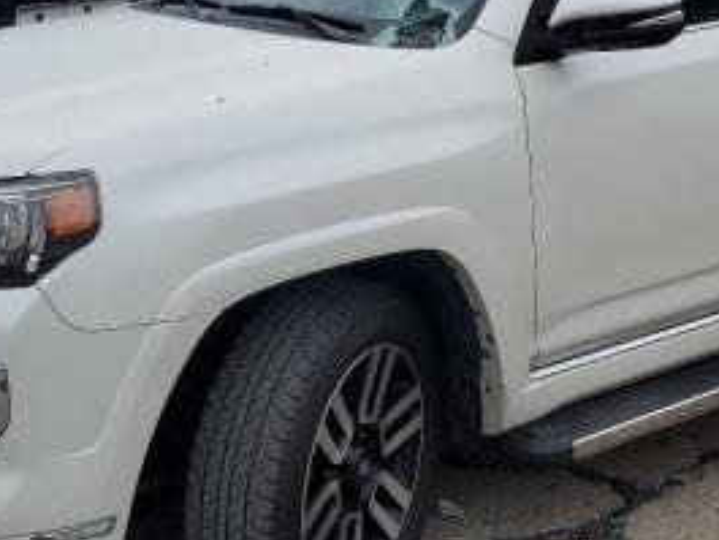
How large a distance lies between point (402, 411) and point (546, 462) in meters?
0.38

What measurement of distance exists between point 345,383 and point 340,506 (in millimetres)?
276

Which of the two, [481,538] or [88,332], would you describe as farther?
[481,538]

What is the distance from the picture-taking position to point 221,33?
3585 mm

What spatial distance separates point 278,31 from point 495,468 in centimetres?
126

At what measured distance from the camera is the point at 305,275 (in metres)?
3.00

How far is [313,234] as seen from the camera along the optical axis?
2.95 meters

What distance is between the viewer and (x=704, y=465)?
13.6 ft

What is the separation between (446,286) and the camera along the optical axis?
3318mm

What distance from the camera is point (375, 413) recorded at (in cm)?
322

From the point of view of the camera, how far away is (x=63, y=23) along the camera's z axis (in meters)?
4.11

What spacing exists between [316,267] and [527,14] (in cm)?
85

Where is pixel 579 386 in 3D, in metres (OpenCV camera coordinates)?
(0.54, 0.28, 3.51)

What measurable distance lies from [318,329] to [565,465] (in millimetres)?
763

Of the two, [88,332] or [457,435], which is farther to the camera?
[457,435]

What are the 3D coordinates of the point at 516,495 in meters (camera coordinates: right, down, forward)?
(0.44, 0.62, 4.02)

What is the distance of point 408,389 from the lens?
10.8ft

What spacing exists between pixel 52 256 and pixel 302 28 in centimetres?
110

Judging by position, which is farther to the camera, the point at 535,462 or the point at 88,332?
the point at 535,462

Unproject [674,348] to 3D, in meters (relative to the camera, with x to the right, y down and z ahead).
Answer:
(0.81, 0.20, 3.69)

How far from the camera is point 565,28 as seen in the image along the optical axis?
3.26m
